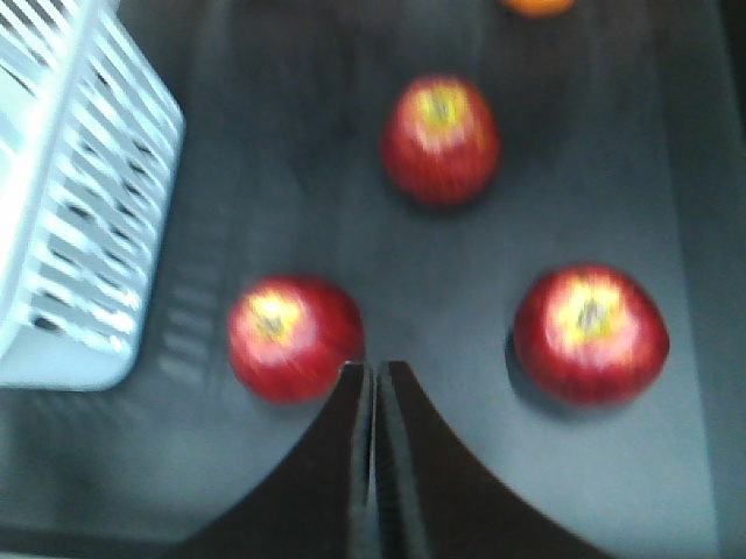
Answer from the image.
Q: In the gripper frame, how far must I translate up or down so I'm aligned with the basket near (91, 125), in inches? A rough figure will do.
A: Up by 1 inch.
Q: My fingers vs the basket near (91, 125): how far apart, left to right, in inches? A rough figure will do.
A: Left by 6 inches.
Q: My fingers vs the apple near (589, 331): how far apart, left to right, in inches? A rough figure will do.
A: Right by 4 inches.
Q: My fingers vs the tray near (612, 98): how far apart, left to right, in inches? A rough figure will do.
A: Right by 6 inches.
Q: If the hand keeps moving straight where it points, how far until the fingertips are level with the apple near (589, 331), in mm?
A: 141 millimetres.
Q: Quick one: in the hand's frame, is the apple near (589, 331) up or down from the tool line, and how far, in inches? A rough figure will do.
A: Go 2 inches down.
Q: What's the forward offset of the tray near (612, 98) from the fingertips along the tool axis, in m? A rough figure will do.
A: 0.30 metres.
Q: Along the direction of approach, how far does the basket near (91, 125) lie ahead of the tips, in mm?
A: 217 millimetres.
